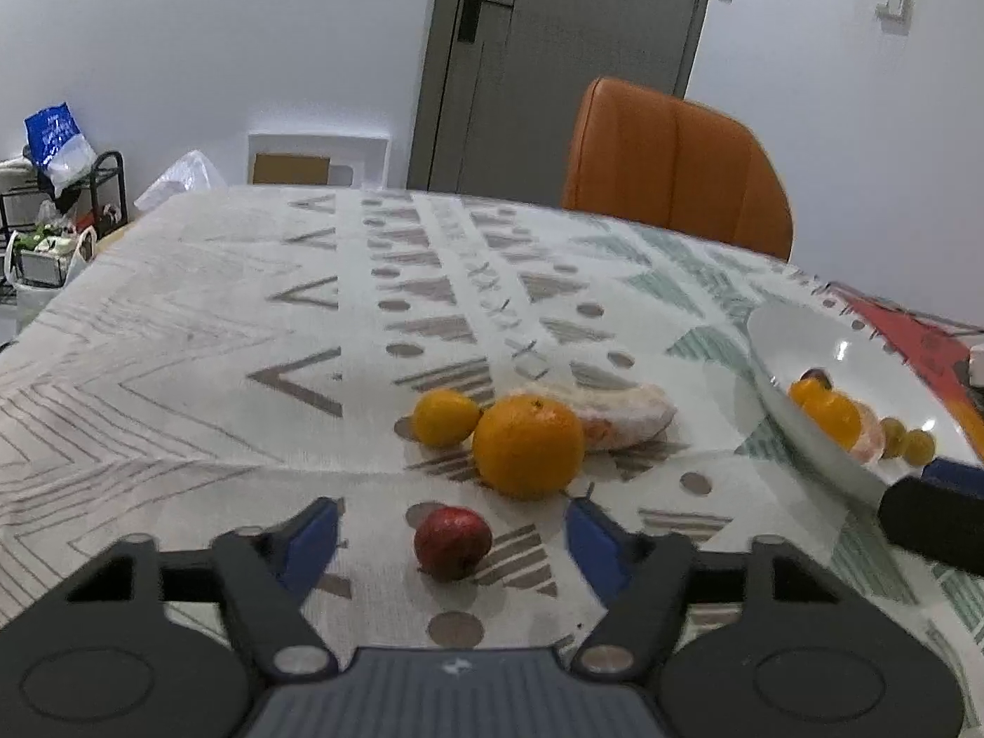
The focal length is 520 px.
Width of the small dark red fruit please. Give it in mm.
24 mm
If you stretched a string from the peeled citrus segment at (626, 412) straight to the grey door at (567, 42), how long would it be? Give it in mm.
1608 mm
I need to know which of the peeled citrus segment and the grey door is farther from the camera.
the grey door
